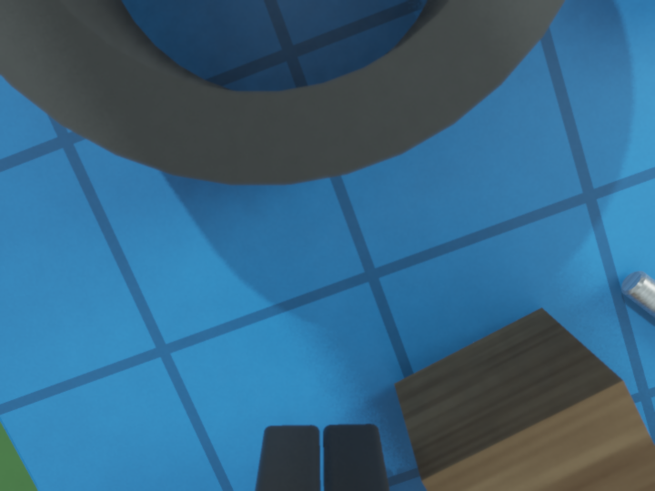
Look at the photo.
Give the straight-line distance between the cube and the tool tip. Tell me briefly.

The gap is 4.2 centimeters.

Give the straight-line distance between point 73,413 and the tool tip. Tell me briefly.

The gap is 7.0 centimeters.

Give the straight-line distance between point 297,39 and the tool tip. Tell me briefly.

The gap is 9.1 centimeters.

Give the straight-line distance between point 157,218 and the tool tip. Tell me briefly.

The gap is 6.7 centimeters.

